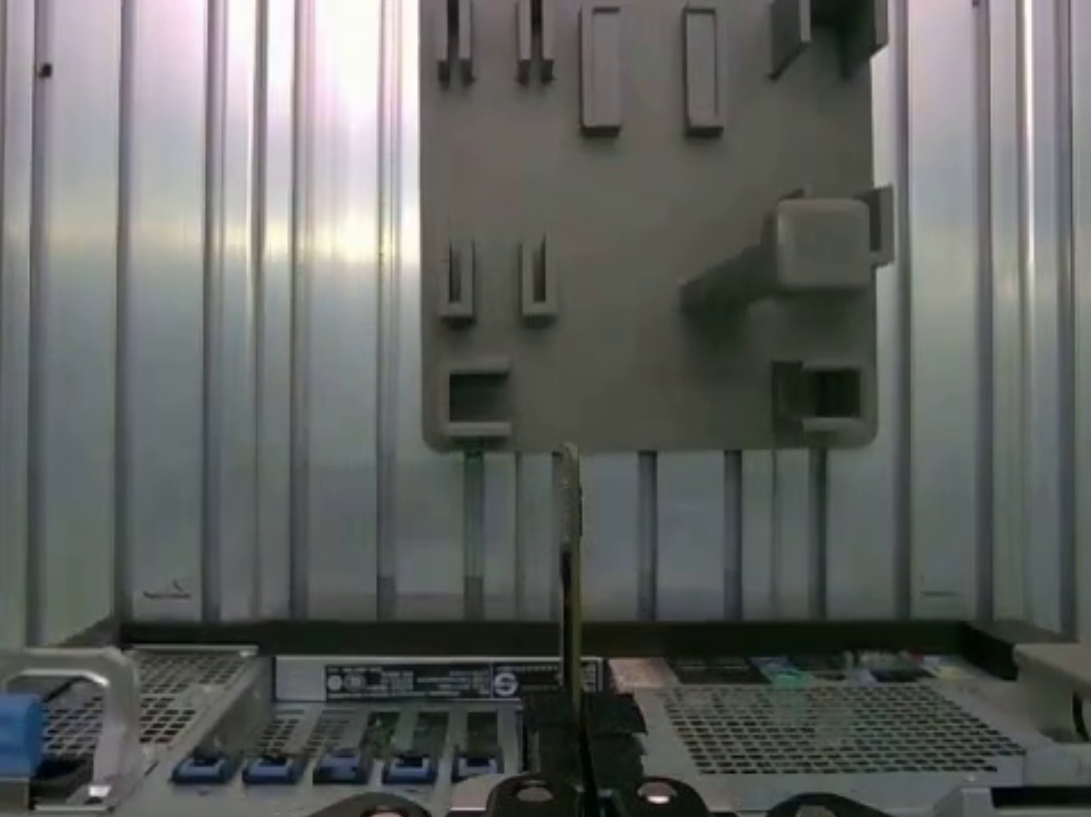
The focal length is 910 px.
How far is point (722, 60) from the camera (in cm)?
40.2
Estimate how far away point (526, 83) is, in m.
0.408
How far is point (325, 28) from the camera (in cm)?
41.6
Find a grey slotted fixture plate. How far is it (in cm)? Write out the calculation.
Location: (656, 224)
Endpoints: (423, 211), (891, 206)
Apparent size = √((891 - 423)² + (211 - 206)²) = 468 px
Actual size ≈ 20.1 cm
Depth = focal length × actual size / apparent size = 910 × 20.1 / 468 = 39.1 cm
